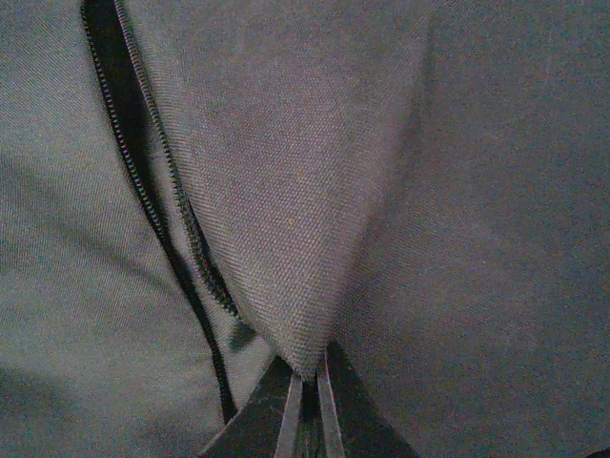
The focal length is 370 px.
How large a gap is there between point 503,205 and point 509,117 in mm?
44

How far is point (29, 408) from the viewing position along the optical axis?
14.3 cm

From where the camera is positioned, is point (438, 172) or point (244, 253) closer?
point (244, 253)

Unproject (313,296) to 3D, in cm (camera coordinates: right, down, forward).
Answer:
(0.2, 1.7, 9.4)

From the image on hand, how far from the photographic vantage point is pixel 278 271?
0.316 feet

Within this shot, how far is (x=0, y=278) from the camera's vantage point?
0.459 feet

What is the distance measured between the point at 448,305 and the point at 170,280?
0.377ft

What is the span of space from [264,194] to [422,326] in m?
0.09

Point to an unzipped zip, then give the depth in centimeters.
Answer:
(143, 162), 14.6 centimeters

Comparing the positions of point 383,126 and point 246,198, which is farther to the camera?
point 383,126

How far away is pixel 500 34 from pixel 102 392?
240mm

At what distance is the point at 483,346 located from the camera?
6.22 inches

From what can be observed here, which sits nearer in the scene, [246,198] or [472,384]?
[246,198]

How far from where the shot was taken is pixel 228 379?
5.72 inches

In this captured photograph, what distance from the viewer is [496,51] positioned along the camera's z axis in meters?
0.18

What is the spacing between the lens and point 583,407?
15.4 cm

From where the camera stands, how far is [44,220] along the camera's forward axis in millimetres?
137

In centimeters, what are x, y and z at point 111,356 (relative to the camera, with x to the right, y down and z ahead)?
(-7.5, 5.0, 14.4)
